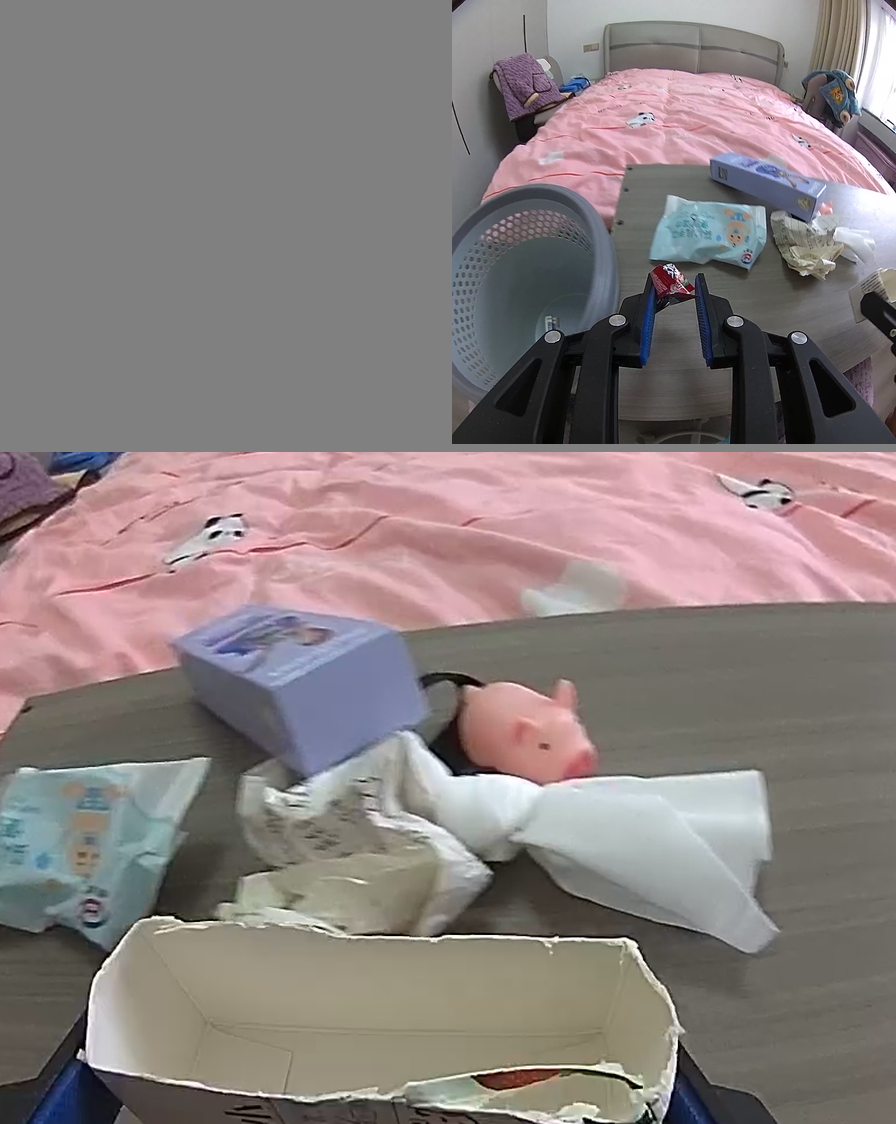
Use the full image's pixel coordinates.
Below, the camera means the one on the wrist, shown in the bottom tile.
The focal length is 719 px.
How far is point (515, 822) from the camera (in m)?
0.205
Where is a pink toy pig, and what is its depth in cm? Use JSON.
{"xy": [531, 730], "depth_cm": 22.9}
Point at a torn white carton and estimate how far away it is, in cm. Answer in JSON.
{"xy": [373, 1039], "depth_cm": 9.9}
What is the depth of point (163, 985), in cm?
10.4
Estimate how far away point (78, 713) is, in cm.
35.2
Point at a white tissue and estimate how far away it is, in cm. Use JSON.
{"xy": [641, 829], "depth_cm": 18.1}
